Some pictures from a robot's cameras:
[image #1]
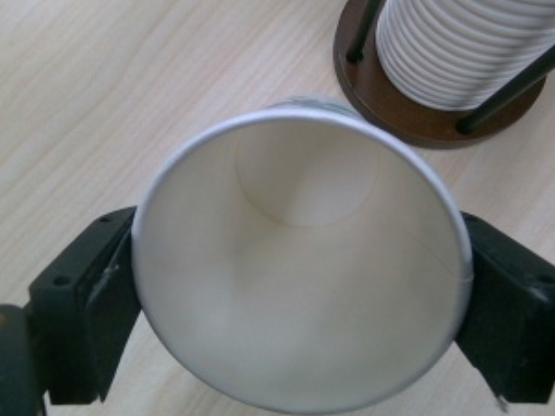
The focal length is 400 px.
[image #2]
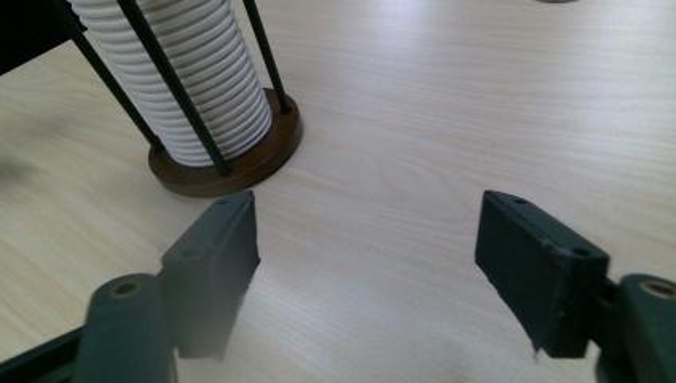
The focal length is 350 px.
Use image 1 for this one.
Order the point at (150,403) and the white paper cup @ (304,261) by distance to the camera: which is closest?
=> The white paper cup @ (304,261).
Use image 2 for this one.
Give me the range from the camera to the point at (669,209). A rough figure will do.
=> 6in.
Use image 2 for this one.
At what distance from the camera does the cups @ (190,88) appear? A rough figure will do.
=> 7in.
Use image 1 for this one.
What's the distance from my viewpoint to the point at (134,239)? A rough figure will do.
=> 3in.
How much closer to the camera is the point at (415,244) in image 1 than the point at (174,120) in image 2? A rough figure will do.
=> 4in.
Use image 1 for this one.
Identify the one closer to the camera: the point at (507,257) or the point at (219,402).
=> The point at (507,257).
